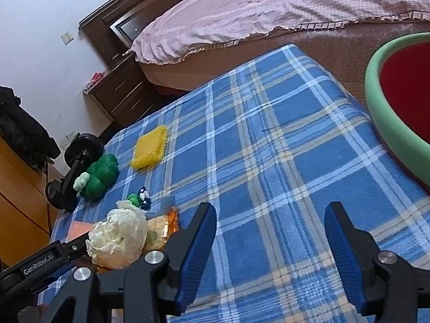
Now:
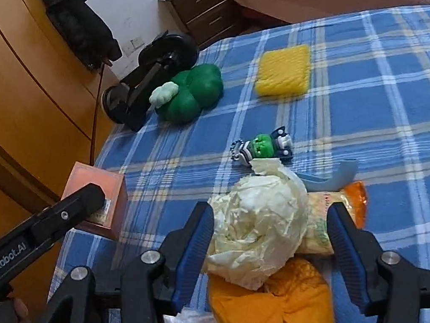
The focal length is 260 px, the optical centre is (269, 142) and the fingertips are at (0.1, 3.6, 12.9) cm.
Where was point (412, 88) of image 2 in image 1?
[224, 136]
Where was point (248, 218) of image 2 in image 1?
[114, 227]
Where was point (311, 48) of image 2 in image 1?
[169, 125]
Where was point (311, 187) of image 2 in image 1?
[150, 217]
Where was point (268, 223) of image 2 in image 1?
[125, 230]
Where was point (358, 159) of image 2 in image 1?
[182, 195]
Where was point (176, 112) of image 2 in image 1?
[90, 192]
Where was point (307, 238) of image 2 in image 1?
[151, 242]
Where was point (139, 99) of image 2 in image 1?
[68, 188]
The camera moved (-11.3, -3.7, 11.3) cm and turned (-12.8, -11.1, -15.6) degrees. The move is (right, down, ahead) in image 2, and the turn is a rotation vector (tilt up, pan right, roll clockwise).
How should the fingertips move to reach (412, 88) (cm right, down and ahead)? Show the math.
Same point in image 1: (224, 136)
Lens distortion: too large to triangulate
Depth: about 20.8 cm
Right of the camera: about 13.1 cm
Down from the camera: about -4.9 cm
From the fingertips = (right, down, depth) - fingertips = (13.1, -4.9, 20.8) - (0.1, 3.6, 12.9) = (13.0, -8.5, 7.9) cm
Would the fingertips close on that exact spot? no
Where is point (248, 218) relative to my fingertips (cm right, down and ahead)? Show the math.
Same point in image 1: (114, 227)
Lens distortion: too large to triangulate
Depth: about 11.3 cm
Right of the camera = (x - centre x) * depth / focal length = (248 - 269) * 11.3 / 260 = -0.9 cm
Down from the camera = (y - centre y) * depth / focal length = (218 - 142) * 11.3 / 260 = 3.3 cm
From the fingertips = (right, down, depth) - fingertips = (-0.9, 3.3, 11.3) - (0.1, 3.6, 12.9) = (-1.0, -0.3, -1.6) cm
Would the fingertips close on that exact spot? yes
